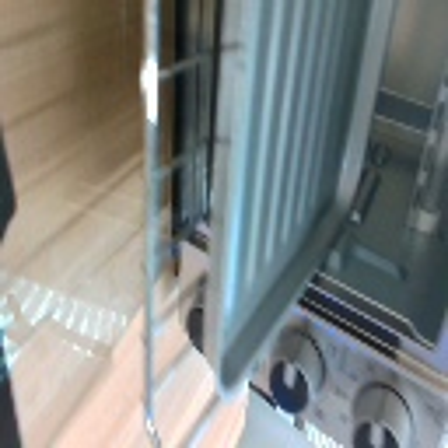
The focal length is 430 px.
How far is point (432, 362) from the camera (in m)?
0.27
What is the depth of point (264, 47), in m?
0.17
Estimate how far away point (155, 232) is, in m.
0.32
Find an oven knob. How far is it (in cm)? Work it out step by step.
Position in the image: (295, 376)
Edges: (271, 371), (323, 371)
Size in the image = 323 − 271 = 52 px
Actual size ≈ 3.5 cm
Depth = focal length × actual size / size in the image = 430 × 3.5 / 52 = 28.9 cm
